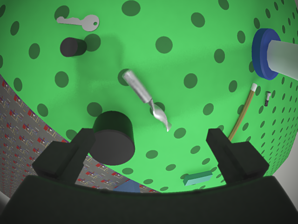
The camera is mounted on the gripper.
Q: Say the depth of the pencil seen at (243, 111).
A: Around 7.2 inches.
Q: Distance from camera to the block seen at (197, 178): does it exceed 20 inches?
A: No.
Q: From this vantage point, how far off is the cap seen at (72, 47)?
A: Around 3.4 inches.
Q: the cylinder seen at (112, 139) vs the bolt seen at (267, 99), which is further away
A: The bolt.
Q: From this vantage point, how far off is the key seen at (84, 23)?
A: Around 3.9 inches.
